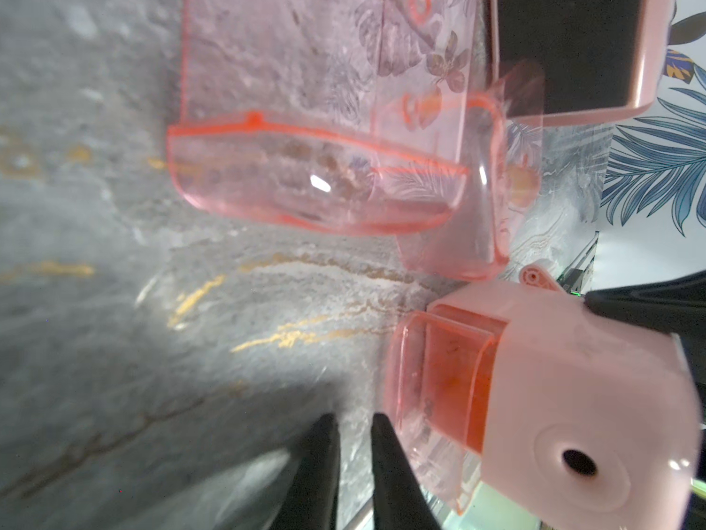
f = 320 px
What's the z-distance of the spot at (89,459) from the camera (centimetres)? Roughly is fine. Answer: Maybe 5 cm.
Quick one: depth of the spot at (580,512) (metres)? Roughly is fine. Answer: Roughly 0.09 m.
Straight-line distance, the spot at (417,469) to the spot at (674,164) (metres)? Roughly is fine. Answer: Looks like 0.62 m.
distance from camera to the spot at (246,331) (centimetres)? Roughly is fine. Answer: Approximately 7 cm.
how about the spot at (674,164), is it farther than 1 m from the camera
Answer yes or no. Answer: no
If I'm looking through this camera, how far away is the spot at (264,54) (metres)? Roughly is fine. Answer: Around 0.06 m.
